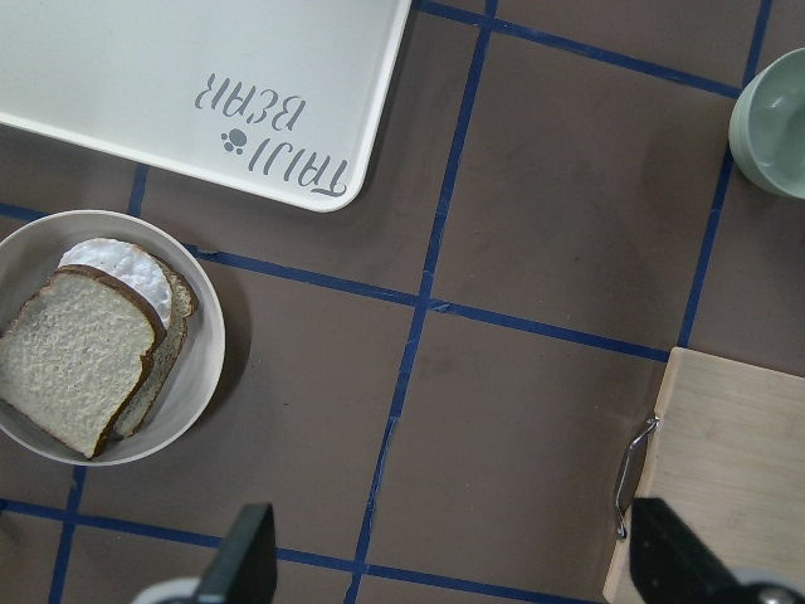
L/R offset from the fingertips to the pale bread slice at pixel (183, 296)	left 18.8 cm
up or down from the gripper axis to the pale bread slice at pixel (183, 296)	up
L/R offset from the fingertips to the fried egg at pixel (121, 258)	left 23.0 cm
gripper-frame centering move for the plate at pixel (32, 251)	left 30.7 cm and up 6.4 cm
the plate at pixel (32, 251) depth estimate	46.0 cm
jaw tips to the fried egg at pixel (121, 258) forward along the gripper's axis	29.5 cm
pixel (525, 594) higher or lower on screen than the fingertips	lower
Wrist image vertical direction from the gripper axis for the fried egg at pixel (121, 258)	up
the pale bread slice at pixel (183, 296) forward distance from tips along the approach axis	30.7 cm
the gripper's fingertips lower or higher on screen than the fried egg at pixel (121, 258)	lower
